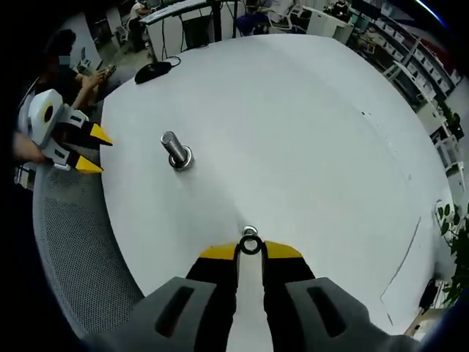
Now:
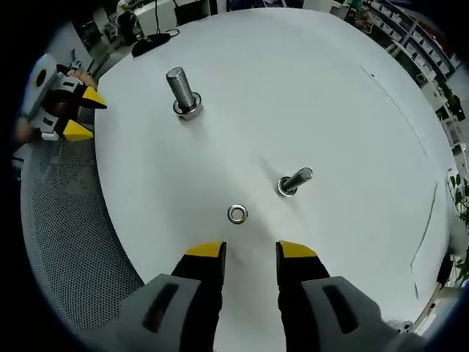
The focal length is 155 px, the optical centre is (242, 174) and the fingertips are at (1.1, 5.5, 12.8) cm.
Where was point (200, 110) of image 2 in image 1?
[192, 162]
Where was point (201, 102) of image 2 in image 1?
[192, 156]
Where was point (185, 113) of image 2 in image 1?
[179, 167]
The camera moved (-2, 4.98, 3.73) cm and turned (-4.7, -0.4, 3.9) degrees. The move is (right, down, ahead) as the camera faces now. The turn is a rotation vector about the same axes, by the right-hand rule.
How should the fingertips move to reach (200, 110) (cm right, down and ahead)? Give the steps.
Same point in image 1: (192, 162)
Lens distortion: too large to triangulate
Depth: about 17.7 cm
Right of the camera: about -5.3 cm
Down from the camera: about -8.1 cm
From the fingertips = (right, down, depth) - fingertips = (-5.3, -8.1, 17.7) - (1.1, 5.5, 12.8) = (-6.4, -13.6, 4.9) cm
Is that point where the fingertips would close? no
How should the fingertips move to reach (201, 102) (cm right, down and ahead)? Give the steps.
Same point in image 1: (192, 156)
Lens distortion: too large to triangulate
Depth: about 17.0 cm
Right of the camera: about -5.1 cm
Down from the camera: about -8.9 cm
From the fingertips = (right, down, depth) - fingertips = (-5.1, -8.9, 17.0) - (1.1, 5.5, 12.8) = (-6.2, -14.4, 4.2) cm
Is that point where the fingertips would close? no
